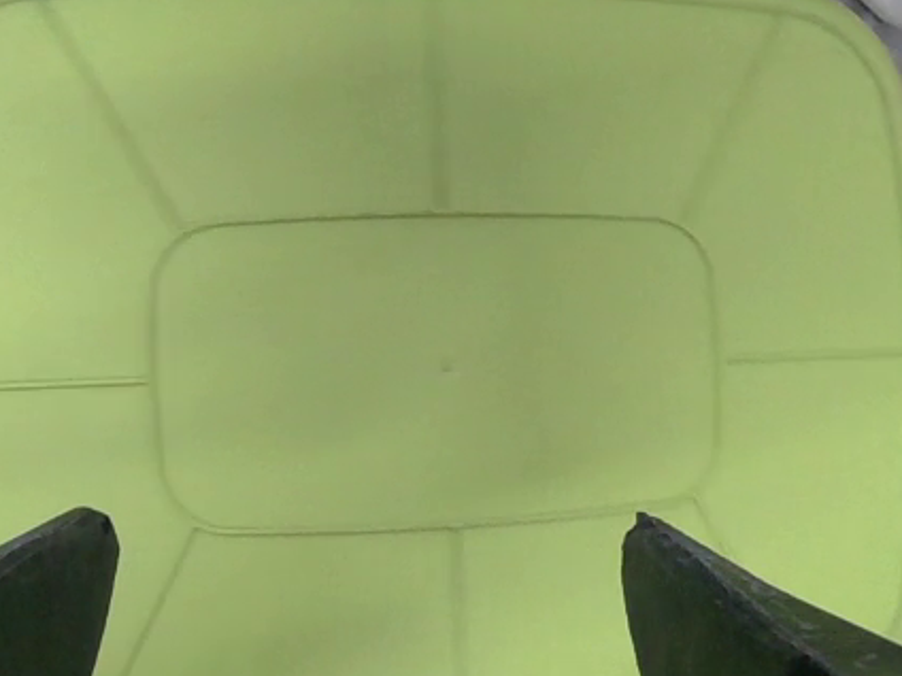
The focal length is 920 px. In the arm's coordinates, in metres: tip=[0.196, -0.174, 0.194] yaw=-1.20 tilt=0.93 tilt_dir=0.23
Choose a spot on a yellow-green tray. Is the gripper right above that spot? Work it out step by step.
Yellow-green tray: at (394, 254)
Spot straight below the gripper: (310, 492)
Offset right in the picture ~ 0.023 m
Offset up in the picture ~ 0.066 m
Picture right, in the arm's axes = (cos(yaw), sin(yaw)) = (cos(-1.20), sin(-1.20)) = (0.362, -0.932)
Picture up, in the arm's axes = (-sin(yaw), cos(yaw)) = (0.932, 0.362)
Move = offset right * picture right + offset up * picture up = 0.023 * (0.362, -0.932) + 0.066 * (0.932, 0.362) = (0.070, 0.002) m
Goal = tip + move = (0.196, -0.174) + (0.070, 0.002) = (0.266, -0.172) m
Length of the move = sqrt(0.070**2 + 0.002**2) = 0.070 m
Lined up (within 0.02 m)? 0.070 >= 0.02, so no
